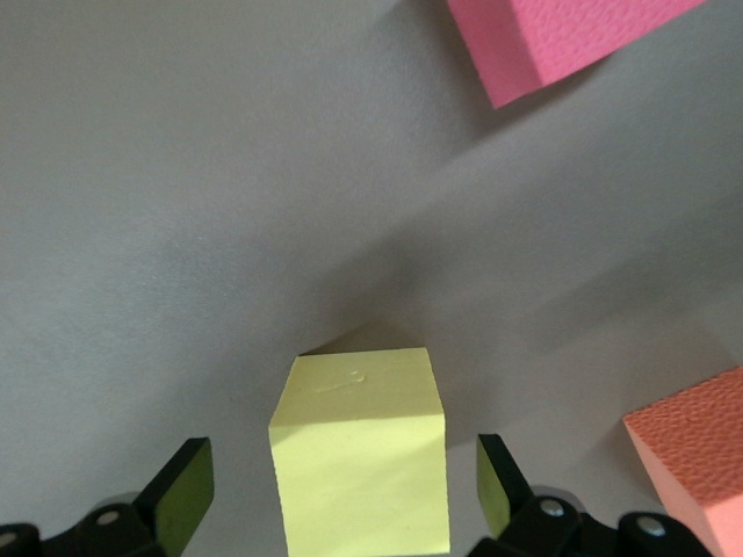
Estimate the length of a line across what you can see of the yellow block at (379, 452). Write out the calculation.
True size ≈ 5.6 cm
Edges: (273, 458), (443, 450)
Size in pixels = √((443 - 273)² + (458 - 450)²) = 170 px
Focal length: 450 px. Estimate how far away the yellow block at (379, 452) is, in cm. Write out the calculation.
Distance from the camera = focal length · true size / size in pixels = 450 · 5.6 / 170 = 14.8 cm
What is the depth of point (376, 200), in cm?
19.4
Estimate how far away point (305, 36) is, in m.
0.178
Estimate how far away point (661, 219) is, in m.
0.195
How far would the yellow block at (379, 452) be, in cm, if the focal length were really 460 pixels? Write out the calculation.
Distance from the camera = focal length · true size / size in pixels = 460 · 5.6 / 170 = 15.2 cm
